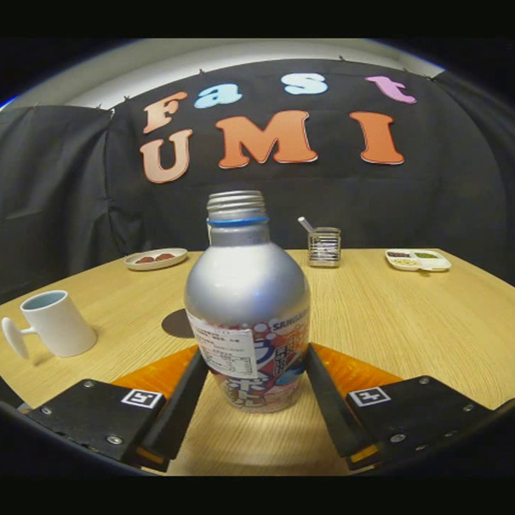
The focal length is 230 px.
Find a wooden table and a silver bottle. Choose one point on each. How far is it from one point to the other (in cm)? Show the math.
Wooden table: at (415, 321), depth ~ 25.6 cm
Silver bottle: at (247, 300), depth ~ 10.1 cm
Offset across the image ~ 23.9 cm
Depth offset = 25.6 - 10.1 = 15.5 cm
Total distance = sqrt(offset across the image**2 + depth offset**2) = sqrt(23.9**2 + 15.5**2) = 28.5 cm
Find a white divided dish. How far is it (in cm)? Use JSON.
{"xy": [418, 259], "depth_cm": 48.3}
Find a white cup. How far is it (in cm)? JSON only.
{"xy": [60, 323], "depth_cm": 20.8}
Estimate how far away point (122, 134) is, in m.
0.890
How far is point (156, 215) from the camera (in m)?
1.038
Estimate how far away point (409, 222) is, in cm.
70.4
